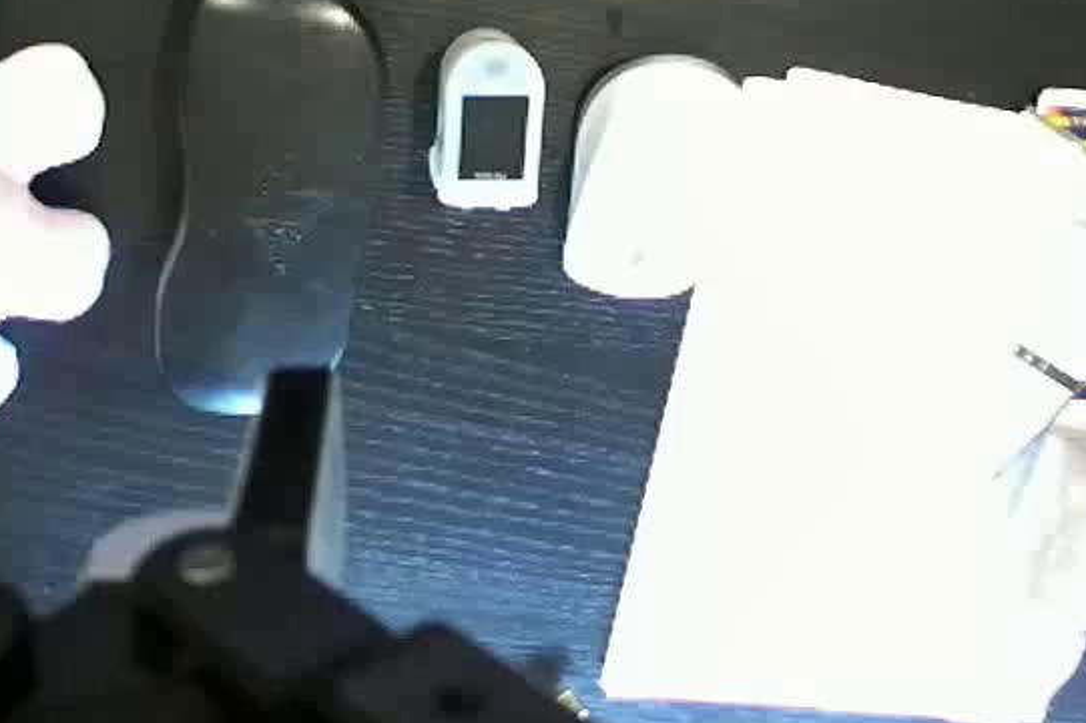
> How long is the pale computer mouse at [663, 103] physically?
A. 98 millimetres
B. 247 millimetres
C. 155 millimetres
A. 98 millimetres
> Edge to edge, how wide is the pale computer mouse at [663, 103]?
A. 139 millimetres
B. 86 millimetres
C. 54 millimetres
C. 54 millimetres
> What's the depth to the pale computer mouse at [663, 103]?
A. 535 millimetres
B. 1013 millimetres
A. 535 millimetres
